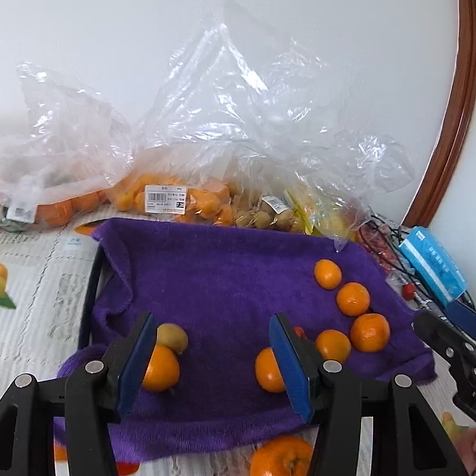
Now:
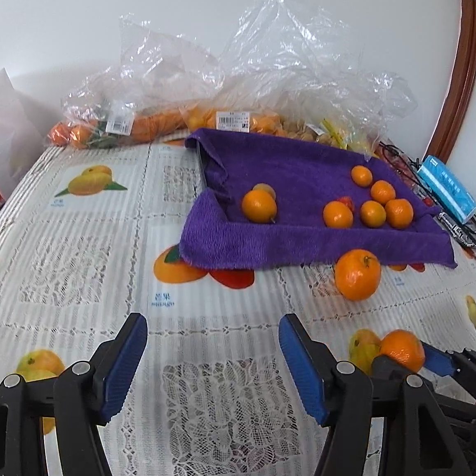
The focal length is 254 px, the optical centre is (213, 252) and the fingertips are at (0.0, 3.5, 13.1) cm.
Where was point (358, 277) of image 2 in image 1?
out of view
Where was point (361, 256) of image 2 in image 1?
[287, 457]
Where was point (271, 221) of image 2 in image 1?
[166, 396]
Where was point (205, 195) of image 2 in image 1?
[69, 363]
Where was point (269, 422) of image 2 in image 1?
out of view
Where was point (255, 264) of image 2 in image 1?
[136, 460]
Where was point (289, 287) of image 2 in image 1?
out of view
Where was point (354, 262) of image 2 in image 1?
[274, 466]
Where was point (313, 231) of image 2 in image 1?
[215, 427]
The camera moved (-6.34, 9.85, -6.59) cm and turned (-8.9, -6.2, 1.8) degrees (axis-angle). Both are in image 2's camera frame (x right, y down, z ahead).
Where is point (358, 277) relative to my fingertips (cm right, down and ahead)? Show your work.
Match in image 1: out of view, so can't triangulate
Depth ≈ 17.9 cm
Right of the camera ≈ 11.7 cm
Down from the camera ≈ 2.1 cm
From the fingertips = (right, down, depth) − fingertips = (11.7, 2.1, 17.9) − (0.0, 3.5, 13.1) = (11.7, -1.4, 4.8) cm
If I closed now, would that point be between the fingertips? no
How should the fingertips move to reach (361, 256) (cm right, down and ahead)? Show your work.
Match in image 1: (287, 457)
Lens distortion: too large to triangulate
Depth ≈ 18.5 cm
Right of the camera ≈ 12.3 cm
Down from the camera ≈ 0.4 cm
From the fingertips = (right, down, depth) − fingertips = (12.3, 0.4, 18.5) − (0.0, 3.5, 13.1) = (12.3, -3.1, 5.4) cm
If I closed now, would that point be between the fingertips? no
